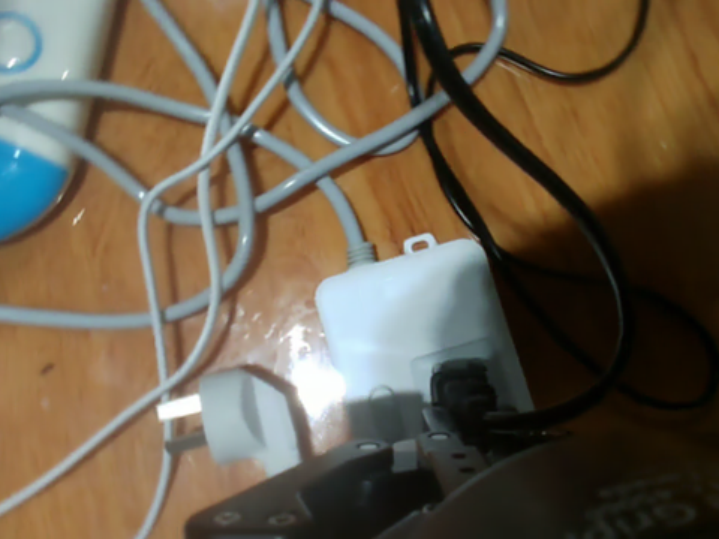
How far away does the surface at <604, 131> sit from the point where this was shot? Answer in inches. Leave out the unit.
11.8

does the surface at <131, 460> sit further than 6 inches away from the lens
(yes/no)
yes

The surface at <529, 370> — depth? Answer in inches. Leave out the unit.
11.3

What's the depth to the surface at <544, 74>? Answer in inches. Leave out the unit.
11.8

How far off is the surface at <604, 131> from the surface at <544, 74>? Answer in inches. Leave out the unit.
1.4

